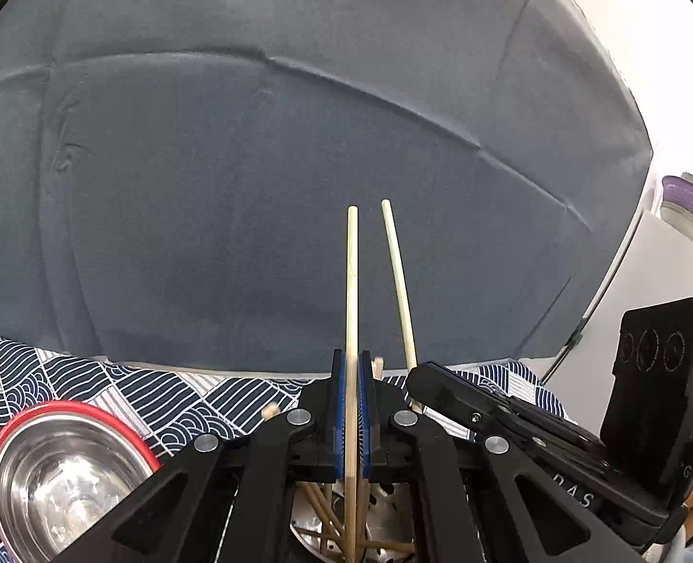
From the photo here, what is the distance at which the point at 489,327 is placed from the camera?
427mm

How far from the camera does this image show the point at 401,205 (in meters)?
0.260

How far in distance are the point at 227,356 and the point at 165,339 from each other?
0.235ft

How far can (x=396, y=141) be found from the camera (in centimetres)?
22.4

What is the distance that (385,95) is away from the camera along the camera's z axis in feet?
0.652

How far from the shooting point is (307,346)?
0.325 metres

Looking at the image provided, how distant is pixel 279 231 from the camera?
0.239 m

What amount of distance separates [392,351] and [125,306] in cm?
31.9

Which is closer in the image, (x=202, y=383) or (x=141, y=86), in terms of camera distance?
(x=141, y=86)

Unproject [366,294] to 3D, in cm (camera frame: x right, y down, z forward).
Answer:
(2.0, 1.3, 30.6)

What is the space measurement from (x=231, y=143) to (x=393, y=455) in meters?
0.212

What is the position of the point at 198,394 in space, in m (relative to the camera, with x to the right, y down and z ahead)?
(-0.160, 0.121, 0.274)

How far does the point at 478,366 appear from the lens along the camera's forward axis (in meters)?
0.479

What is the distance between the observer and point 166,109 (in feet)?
0.507

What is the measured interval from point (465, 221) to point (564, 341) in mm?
566

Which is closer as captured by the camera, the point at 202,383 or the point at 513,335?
the point at 202,383

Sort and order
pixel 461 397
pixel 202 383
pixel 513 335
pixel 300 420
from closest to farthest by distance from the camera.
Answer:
pixel 300 420 < pixel 461 397 < pixel 202 383 < pixel 513 335

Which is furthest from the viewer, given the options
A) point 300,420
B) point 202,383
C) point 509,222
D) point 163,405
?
point 509,222

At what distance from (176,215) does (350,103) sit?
160 millimetres

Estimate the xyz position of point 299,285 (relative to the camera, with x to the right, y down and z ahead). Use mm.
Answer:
(-44, 4, 276)

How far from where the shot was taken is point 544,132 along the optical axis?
10.11 inches

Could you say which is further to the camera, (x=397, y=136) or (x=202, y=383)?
(x=202, y=383)

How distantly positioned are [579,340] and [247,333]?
82.5 cm
